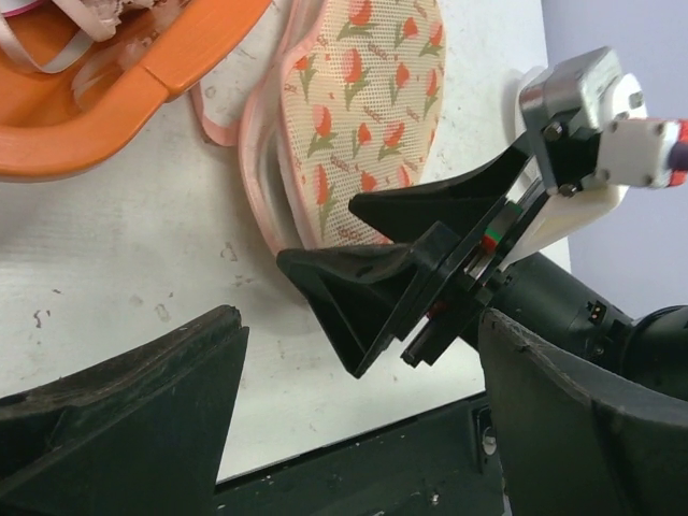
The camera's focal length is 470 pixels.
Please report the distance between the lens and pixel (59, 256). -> 10.0 in
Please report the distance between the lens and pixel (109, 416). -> 3.1 in
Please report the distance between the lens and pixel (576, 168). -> 5.9 in
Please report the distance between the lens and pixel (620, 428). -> 2.3 in
